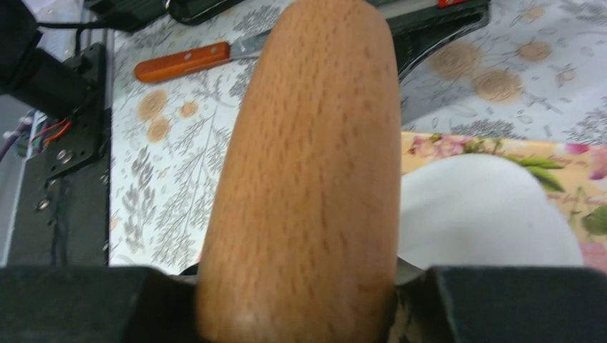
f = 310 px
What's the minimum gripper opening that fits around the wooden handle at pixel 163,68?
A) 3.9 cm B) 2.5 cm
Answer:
B
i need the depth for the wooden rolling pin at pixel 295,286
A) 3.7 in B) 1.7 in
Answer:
B
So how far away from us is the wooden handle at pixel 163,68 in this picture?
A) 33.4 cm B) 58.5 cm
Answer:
A
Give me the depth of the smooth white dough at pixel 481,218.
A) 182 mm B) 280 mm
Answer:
A
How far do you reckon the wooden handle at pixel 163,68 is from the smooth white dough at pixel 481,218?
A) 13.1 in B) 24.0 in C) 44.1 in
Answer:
A
